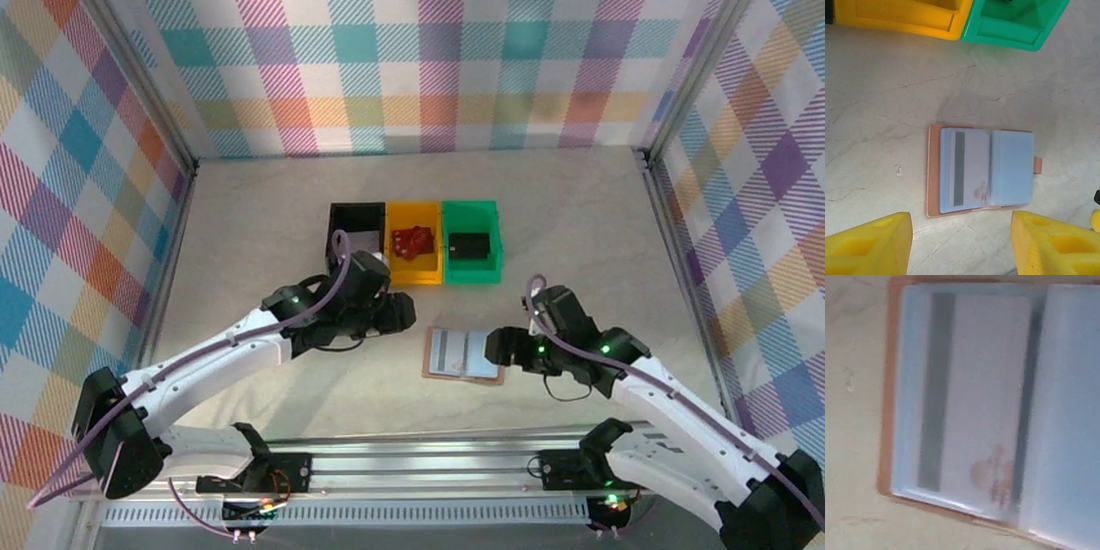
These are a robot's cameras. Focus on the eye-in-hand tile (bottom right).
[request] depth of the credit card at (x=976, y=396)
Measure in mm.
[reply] It's about 211 millimeters away.
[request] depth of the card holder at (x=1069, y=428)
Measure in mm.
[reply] It's about 179 millimeters away.
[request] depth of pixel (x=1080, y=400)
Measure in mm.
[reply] It's about 176 millimeters away.
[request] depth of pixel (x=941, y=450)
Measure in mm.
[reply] It's about 223 millimeters away.
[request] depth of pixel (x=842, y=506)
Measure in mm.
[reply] It's about 280 millimeters away.
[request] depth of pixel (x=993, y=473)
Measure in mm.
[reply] It's about 207 millimeters away.
